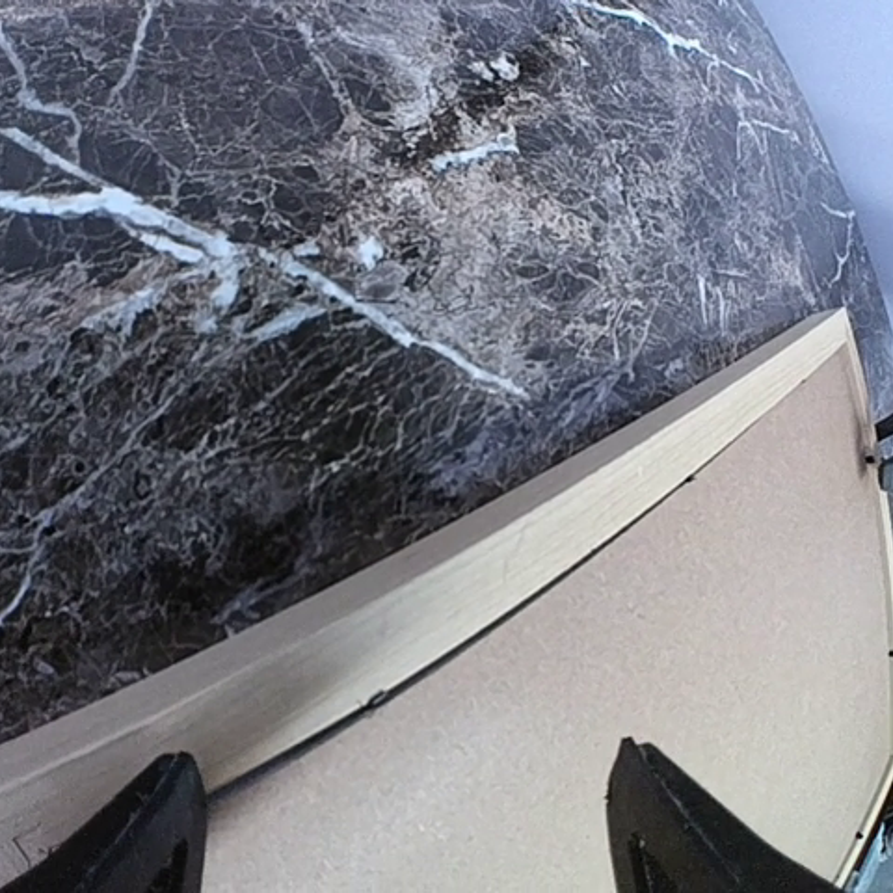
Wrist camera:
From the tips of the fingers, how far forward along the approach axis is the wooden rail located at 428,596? 4.3 cm
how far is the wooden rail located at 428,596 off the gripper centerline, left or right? Right: 0.5 cm
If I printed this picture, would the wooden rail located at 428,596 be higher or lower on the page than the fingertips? Higher
